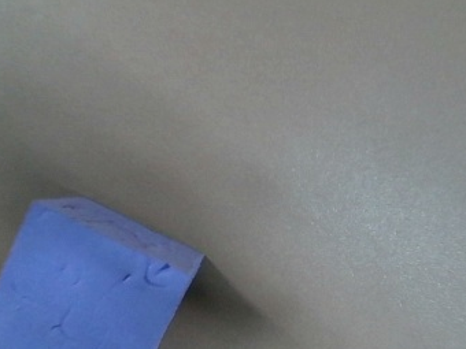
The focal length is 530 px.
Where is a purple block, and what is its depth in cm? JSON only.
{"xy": [92, 285], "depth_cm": 18.8}
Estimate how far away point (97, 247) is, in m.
0.187
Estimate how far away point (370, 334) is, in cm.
24.3
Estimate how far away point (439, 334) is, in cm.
24.2
